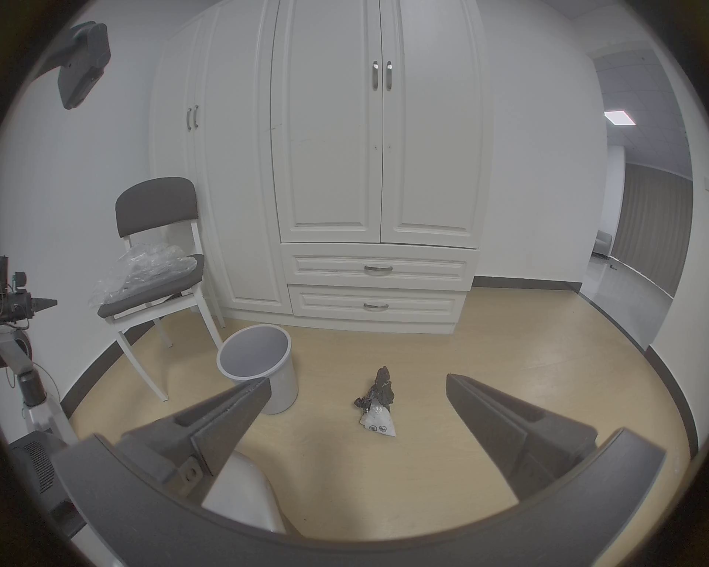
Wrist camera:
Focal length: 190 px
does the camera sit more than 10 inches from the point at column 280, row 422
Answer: Yes
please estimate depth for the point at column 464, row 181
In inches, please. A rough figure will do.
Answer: 22 inches
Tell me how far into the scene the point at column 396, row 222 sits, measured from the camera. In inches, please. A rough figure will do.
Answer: 26 inches
